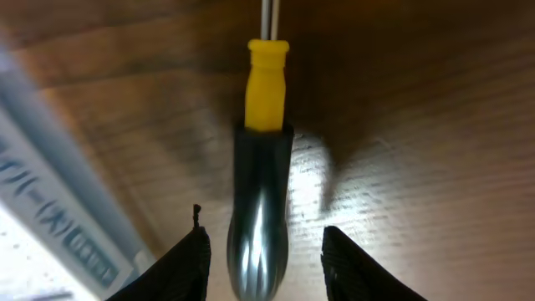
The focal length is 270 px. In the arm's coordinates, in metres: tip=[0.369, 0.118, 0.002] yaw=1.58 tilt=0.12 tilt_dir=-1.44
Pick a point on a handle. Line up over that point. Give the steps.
Handle: at (263, 263)
Where the gripper would land: (264, 249)
Error right in the picture ≈ 0.001 m
Error up in the picture ≈ 0.003 m
Picture right, in the arm's axes = (cos(yaw), sin(yaw)) = (cos(1.58), sin(1.58)) = (-0.009, 1.000)
Picture up, in the arm's axes = (-sin(yaw), cos(yaw)) = (-1.000, -0.009)
Move = error right · picture right + error up · picture up = 0.001 · (-0.009, 1.000) + 0.003 · (-1.000, -0.009) = (-0.003, 0.001) m
Target = tip + move = (0.369, 0.118) + (-0.003, 0.001) = (0.366, 0.119) m
Distance to move = √((-0.003)² + 0.001²) = 0.003 m
Lined up already (within 0.02 m)? 0.003 < 0.02, so yes
